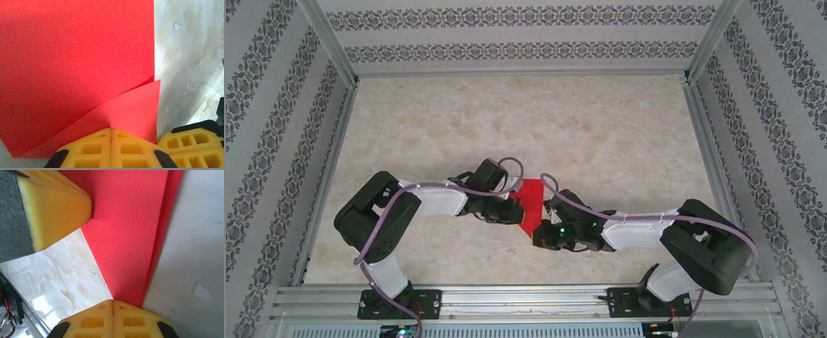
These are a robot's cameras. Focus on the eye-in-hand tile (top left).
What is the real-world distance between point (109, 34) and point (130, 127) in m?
0.07

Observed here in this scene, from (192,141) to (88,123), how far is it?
95 mm

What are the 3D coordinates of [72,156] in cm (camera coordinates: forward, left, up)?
(5.9, 1.6, -3.1)

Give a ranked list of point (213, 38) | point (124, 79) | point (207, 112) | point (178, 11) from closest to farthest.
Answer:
point (124, 79) → point (178, 11) → point (213, 38) → point (207, 112)

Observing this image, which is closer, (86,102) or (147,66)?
(86,102)

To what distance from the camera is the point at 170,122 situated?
0.495 feet

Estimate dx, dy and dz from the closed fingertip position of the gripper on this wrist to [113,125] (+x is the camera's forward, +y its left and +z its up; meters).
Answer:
(0.000, -0.002, 0.007)

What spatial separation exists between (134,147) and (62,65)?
0.180 ft

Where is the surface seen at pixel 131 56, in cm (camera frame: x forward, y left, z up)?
(9.2, -1.4, 1.9)

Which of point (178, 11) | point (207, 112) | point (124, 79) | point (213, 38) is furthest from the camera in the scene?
point (207, 112)

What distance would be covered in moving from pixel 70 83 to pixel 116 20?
0.05 metres

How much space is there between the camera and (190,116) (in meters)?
0.18

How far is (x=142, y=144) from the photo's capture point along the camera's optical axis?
0.225 feet

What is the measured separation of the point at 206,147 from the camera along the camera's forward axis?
0.11 m

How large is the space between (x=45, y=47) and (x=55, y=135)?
4.3 centimetres

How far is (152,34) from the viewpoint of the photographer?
103mm

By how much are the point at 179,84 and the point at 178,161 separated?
7.5 cm

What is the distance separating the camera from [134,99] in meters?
0.10

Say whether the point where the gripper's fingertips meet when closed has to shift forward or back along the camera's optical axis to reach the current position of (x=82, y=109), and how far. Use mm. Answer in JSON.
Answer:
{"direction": "back", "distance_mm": 18}

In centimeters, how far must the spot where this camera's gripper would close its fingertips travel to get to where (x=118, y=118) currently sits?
1.3

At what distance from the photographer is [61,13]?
61mm

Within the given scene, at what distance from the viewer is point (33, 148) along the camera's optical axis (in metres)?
0.06

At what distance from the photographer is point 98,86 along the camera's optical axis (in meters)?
0.08

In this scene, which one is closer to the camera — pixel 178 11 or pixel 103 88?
pixel 103 88

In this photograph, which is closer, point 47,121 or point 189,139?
point 47,121

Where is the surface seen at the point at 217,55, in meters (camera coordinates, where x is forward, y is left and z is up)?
(0.209, -0.166, 0.046)

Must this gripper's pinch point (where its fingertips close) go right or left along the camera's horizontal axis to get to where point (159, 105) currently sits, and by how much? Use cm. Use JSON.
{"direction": "right", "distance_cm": 4.5}
